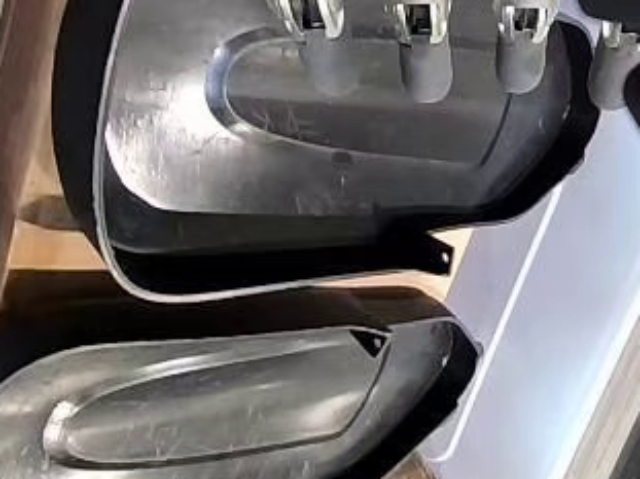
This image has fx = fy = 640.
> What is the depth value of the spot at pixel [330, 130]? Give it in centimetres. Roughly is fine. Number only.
31
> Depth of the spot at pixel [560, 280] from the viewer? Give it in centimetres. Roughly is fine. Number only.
43
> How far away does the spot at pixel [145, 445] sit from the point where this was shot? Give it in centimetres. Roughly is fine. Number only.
33
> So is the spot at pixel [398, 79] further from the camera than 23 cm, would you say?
yes
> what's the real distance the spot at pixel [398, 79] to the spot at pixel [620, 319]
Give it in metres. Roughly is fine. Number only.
0.22
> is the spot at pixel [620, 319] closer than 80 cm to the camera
yes
